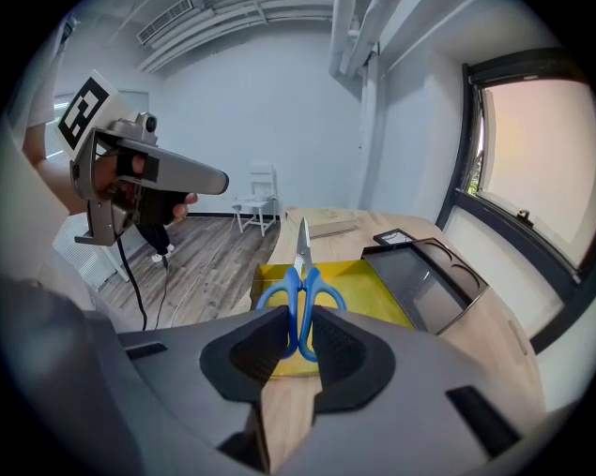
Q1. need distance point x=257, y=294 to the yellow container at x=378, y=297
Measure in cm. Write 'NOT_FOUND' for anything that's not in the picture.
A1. 24.0

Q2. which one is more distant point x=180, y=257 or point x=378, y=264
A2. point x=180, y=257

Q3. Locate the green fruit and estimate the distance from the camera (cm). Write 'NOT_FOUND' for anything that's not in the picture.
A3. NOT_FOUND

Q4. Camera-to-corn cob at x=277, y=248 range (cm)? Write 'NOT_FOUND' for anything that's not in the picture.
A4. NOT_FOUND

